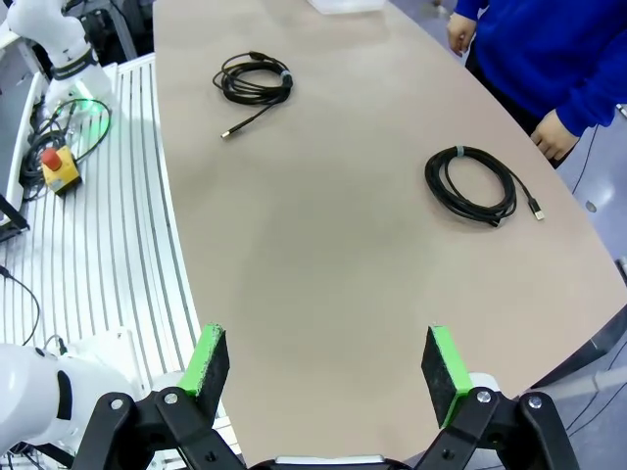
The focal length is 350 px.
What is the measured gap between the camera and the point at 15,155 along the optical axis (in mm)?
635

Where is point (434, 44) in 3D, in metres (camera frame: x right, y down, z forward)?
(0.264, -0.433, 0.664)

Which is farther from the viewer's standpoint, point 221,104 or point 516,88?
point 516,88

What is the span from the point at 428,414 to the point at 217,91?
0.59 m

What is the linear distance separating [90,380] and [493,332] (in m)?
0.52

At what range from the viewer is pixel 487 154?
0.50 metres

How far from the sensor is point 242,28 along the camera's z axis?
68.1cm

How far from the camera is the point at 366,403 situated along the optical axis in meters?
0.35

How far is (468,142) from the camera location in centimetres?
52.2

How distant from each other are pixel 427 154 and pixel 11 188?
2.823 feet

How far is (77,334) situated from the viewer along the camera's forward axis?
1.678 ft

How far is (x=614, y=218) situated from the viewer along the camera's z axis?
1.53 meters

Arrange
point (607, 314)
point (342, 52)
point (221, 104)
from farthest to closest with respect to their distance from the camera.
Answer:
point (342, 52), point (221, 104), point (607, 314)

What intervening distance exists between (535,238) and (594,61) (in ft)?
1.46

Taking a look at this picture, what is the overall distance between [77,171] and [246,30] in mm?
485

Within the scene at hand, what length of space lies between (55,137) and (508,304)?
1.00 m

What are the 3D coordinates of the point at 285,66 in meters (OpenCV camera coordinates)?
(-0.053, -0.326, 0.603)

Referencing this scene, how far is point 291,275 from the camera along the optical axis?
1.366ft

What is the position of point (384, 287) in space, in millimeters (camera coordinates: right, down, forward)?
(83, 54, 410)

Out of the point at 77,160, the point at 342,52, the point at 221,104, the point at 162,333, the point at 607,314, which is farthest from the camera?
the point at 77,160

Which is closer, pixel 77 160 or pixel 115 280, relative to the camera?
pixel 115 280

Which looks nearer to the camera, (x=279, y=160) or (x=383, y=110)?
(x=279, y=160)

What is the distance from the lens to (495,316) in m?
0.39
